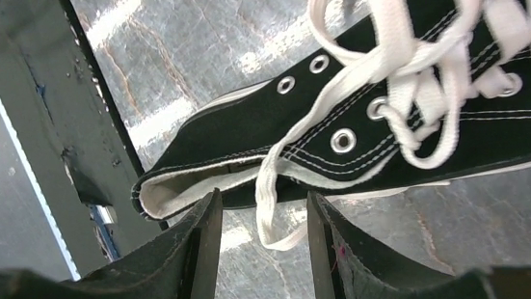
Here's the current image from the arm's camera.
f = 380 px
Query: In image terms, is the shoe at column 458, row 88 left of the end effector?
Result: Nope
